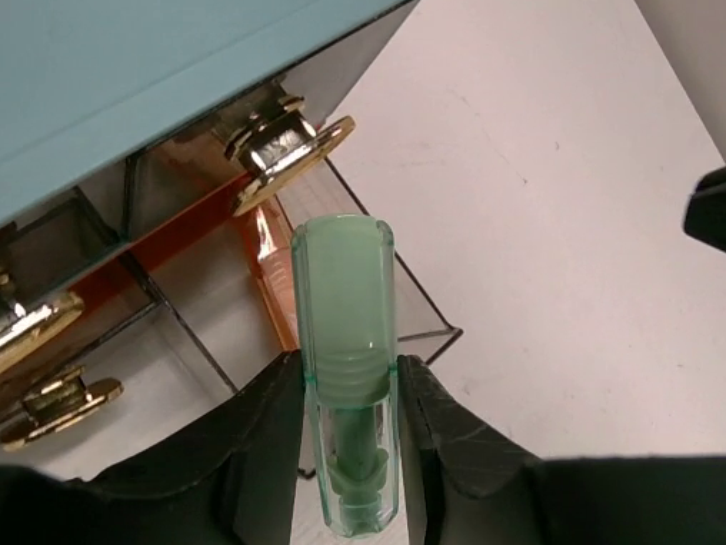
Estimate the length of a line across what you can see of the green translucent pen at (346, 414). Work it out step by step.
Actual size ≈ 8.4 cm
Endpoints: (342, 216), (349, 535)
Size in pixels = √((349 - 342)² + (535 - 216)²) = 319 px
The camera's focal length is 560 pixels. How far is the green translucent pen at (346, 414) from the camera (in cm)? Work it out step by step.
Distance from the camera = focal length × actual size / size in pixels = 560 × 8.4 / 319 = 14.7 cm
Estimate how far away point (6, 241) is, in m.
0.098
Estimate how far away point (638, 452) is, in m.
0.330
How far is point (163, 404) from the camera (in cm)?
22.9
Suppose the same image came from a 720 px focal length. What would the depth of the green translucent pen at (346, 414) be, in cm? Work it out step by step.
Distance from the camera = focal length × actual size / size in pixels = 720 × 8.4 / 319 = 19.0 cm
